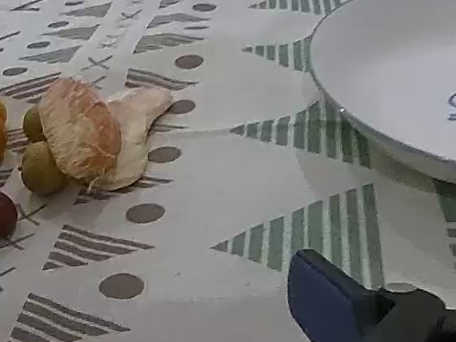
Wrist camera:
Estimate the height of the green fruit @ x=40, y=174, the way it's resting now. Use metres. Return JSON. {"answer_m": 0.020}
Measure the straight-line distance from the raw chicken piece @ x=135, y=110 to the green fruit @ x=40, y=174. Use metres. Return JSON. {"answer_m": 0.071}
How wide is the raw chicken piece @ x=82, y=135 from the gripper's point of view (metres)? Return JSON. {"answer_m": 0.036}
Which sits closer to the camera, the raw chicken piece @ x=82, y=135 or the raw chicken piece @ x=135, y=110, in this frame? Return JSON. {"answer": "raw chicken piece @ x=82, y=135"}
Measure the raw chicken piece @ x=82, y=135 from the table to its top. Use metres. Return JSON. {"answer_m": 0.038}
